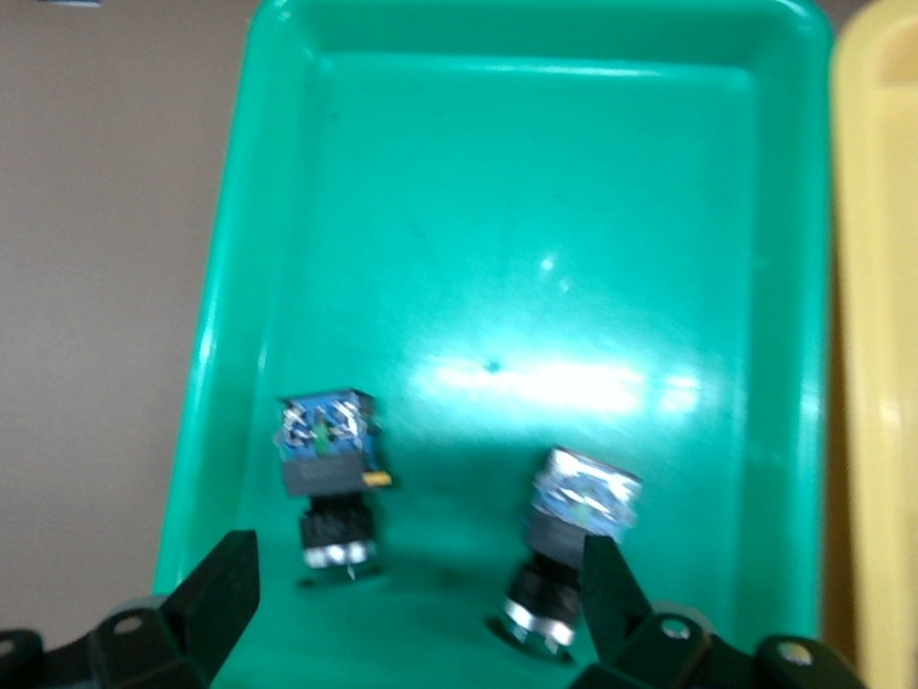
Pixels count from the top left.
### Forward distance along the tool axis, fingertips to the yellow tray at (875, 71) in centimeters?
~6.9 centimeters

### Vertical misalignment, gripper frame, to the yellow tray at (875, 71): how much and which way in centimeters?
up by 16.1 centimeters

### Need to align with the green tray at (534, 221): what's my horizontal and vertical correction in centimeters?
right by 4.4 centimeters / up by 10.5 centimeters

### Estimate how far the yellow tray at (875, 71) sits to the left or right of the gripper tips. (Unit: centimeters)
right by 17.3 centimeters

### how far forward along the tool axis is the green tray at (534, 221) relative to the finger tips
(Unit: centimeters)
~9.9 centimeters

